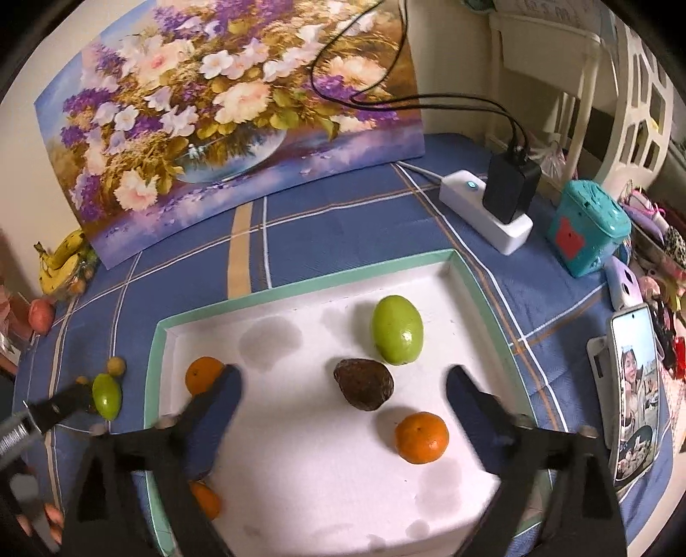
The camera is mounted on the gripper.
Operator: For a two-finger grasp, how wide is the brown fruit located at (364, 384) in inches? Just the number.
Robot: 1.3
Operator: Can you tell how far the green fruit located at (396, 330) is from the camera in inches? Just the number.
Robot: 6.7
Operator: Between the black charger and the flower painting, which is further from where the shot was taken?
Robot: flower painting
